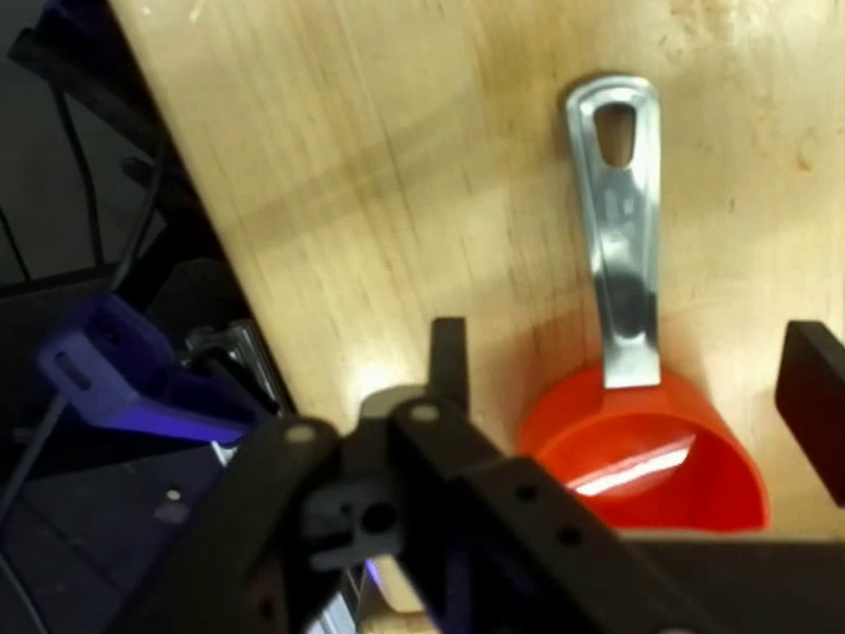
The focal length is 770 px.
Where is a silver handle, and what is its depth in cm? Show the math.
Pixel: (619, 188)
Edges: (610, 75), (629, 387)
Apparent span = sqrt((629 - 610)**2 + (387 - 75)**2) = 313 px
Real span ~ 8.1 cm
Depth = focal length * real span / apparent span = 770 * 8.1 / 313 = 19.9 cm
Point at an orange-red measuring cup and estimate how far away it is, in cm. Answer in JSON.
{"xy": [623, 433], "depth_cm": 21.1}
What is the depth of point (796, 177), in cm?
18.6
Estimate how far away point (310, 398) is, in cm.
22.0
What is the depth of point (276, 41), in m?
0.171
